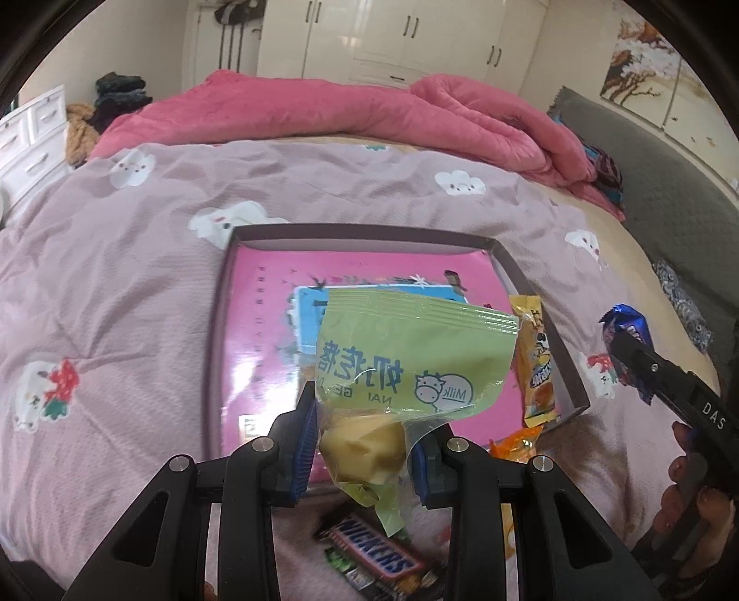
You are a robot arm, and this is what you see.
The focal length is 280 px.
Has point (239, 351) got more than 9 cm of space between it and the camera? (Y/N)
Y

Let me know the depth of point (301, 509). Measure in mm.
Depth: 136 mm.

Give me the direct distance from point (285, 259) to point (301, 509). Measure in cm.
It's about 21.5 cm.

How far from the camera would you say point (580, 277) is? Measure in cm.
Around 33.9 cm.

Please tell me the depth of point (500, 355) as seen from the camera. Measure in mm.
79 mm from the camera.

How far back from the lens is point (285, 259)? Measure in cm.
Close to 26.5 cm.

